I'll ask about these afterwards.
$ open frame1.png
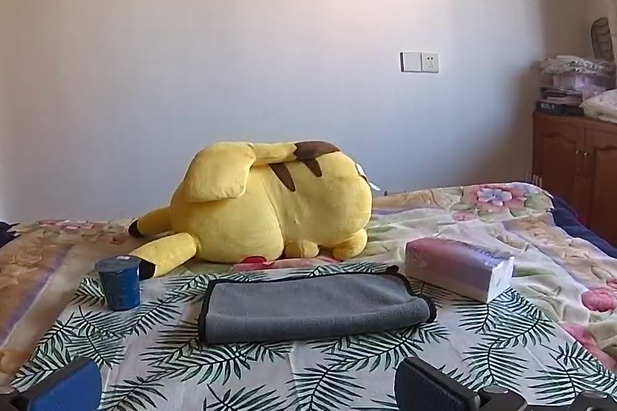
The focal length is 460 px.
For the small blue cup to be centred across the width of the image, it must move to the right.
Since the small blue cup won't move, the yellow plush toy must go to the left in the image to meet it.
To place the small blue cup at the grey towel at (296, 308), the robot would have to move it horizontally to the right in the image.
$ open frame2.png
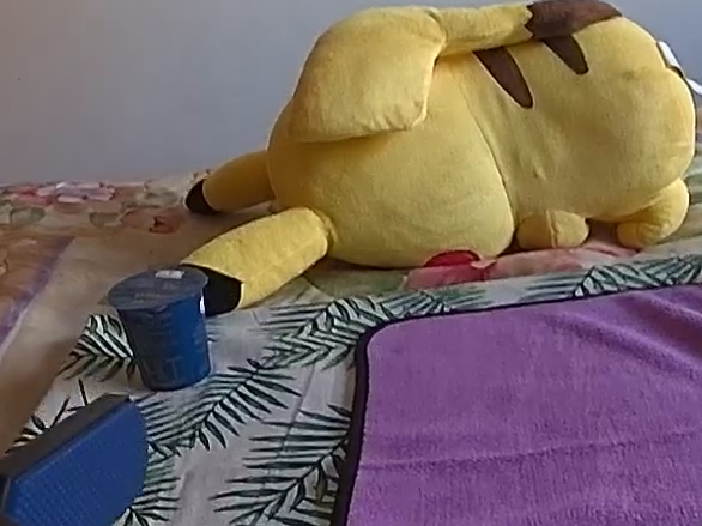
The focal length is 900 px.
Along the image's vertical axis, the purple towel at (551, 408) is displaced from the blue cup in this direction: down.
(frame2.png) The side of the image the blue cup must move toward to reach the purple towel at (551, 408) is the right.
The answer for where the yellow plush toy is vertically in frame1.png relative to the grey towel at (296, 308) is up.
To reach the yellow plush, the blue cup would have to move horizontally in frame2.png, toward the right.
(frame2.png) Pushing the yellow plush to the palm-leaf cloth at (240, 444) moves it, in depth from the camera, closer
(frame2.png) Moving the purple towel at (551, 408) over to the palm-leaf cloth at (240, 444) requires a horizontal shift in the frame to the left.
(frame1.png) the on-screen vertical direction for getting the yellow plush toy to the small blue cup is down
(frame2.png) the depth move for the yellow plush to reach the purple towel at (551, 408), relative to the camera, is closer
